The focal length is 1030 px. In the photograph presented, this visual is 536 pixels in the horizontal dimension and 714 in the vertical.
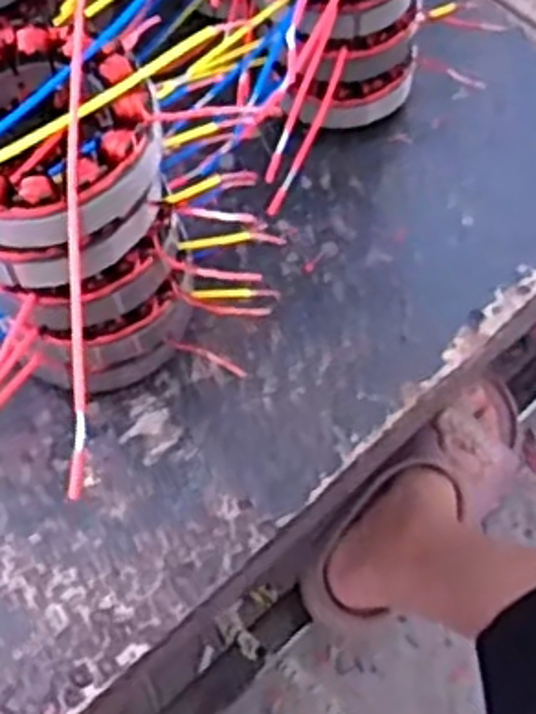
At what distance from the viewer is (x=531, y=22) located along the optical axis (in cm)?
60.6

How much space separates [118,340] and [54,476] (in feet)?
0.238

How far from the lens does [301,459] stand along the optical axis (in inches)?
18.62

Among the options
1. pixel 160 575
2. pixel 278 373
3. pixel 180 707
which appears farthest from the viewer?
pixel 180 707

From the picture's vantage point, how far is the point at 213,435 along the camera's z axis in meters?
0.475

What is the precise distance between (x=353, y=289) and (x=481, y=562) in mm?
300

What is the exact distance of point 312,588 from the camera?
818 millimetres

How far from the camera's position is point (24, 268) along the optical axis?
38.2cm

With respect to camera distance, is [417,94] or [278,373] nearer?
[278,373]

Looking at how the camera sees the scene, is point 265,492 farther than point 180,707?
No

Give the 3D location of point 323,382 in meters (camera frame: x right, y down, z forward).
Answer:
(0.027, 0.012, 0.491)

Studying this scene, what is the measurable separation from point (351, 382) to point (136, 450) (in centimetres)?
10.5

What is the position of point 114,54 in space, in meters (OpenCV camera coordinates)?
(-0.057, -0.113, 0.374)

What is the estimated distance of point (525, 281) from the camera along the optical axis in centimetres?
52.0

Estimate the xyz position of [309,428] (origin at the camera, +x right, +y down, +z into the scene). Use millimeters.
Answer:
(19, 32, 480)

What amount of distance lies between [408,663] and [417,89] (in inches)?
22.65

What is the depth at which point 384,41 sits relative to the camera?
0.519 meters

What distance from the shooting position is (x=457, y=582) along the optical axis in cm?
72.8

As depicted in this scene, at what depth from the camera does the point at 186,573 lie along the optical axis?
1.463 feet

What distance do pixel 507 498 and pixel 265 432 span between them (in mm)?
626

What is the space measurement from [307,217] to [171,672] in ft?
1.803

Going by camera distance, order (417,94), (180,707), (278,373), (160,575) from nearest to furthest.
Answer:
(160,575)
(278,373)
(417,94)
(180,707)
